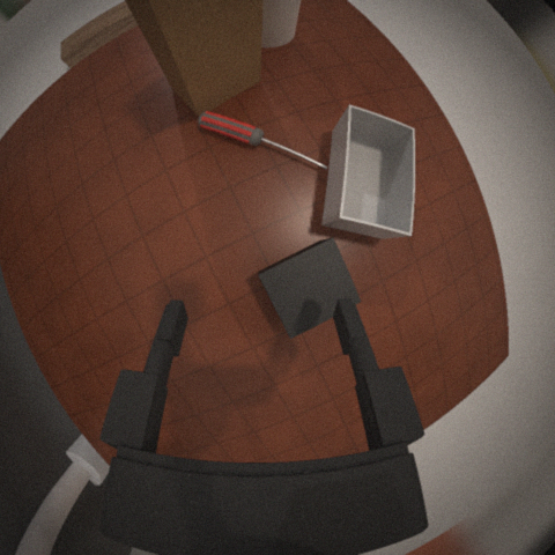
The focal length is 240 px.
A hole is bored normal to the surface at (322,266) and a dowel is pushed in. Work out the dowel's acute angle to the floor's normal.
approximately 0°
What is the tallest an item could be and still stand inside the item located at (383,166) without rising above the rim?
approximately 2.2 inches
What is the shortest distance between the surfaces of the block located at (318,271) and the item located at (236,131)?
approximately 2.9 inches
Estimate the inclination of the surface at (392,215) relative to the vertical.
approximately 0°
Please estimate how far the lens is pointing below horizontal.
approximately 83°
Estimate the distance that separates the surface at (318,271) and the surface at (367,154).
approximately 6.2 inches
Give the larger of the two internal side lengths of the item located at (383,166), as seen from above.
approximately 4.4 inches
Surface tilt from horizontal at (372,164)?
approximately 0°
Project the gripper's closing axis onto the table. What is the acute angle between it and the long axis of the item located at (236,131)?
approximately 25°
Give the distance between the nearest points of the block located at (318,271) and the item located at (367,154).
approximately 0.6 inches
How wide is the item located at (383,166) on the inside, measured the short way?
approximately 2.7 inches
